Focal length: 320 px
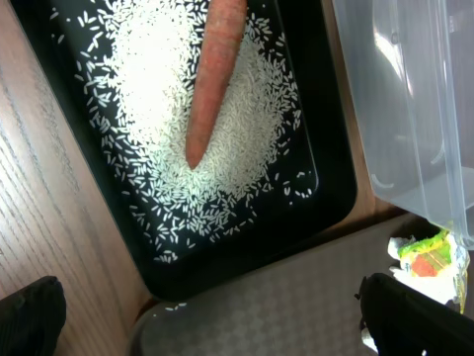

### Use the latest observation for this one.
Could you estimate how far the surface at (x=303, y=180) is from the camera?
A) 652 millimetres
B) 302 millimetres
B

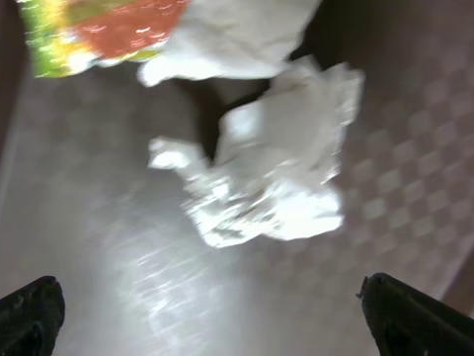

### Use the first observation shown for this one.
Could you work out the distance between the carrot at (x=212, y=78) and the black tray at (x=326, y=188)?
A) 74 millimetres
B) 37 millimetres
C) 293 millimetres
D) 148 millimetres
D

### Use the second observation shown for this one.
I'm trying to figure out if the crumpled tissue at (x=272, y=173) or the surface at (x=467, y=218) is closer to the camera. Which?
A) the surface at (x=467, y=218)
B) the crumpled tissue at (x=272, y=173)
B

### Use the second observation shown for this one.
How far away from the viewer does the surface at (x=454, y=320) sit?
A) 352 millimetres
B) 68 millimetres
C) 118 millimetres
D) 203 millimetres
B

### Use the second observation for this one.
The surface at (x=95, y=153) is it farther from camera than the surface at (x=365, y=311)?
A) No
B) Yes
B

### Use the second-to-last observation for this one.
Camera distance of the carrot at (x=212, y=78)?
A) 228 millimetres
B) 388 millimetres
A

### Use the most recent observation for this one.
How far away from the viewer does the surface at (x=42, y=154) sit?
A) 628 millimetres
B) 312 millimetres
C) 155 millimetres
C

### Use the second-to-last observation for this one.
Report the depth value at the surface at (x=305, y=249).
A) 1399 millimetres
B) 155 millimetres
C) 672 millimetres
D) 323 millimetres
D

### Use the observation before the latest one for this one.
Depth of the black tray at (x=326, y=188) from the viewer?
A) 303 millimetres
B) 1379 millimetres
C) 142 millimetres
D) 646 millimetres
A

